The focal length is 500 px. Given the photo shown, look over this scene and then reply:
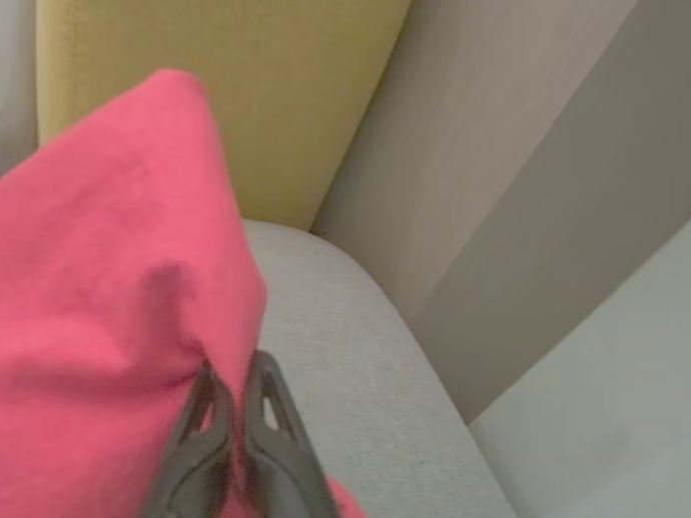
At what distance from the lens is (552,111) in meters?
0.391

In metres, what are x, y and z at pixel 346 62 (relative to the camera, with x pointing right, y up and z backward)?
(-0.003, 0.172, -0.473)

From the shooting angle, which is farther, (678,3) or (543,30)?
(543,30)

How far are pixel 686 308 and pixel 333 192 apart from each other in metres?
0.361

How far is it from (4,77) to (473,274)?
549mm

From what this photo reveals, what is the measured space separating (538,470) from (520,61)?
0.484 m

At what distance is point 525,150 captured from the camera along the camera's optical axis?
1.335 feet

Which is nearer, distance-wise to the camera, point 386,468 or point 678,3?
point 386,468

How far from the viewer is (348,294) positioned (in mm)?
437

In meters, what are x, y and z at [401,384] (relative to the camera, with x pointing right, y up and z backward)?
(0.040, -0.091, -0.366)

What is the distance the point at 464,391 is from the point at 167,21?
0.522 meters

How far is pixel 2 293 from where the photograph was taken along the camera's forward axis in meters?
0.106

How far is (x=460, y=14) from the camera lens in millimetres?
453

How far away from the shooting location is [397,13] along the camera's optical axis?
468 millimetres

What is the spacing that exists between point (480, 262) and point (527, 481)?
1.192ft

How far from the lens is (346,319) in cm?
40.1

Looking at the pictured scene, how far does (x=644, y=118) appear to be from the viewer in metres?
0.416

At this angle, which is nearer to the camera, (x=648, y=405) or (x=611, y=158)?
(x=611, y=158)

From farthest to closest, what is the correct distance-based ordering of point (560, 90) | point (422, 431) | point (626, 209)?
point (626, 209) → point (560, 90) → point (422, 431)

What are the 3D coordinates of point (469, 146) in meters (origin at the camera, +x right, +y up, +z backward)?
(0.096, 0.089, -0.445)

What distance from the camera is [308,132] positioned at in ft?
1.647

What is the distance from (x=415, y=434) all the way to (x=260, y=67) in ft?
1.047

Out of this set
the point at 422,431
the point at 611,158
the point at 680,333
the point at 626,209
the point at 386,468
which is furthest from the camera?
the point at 680,333
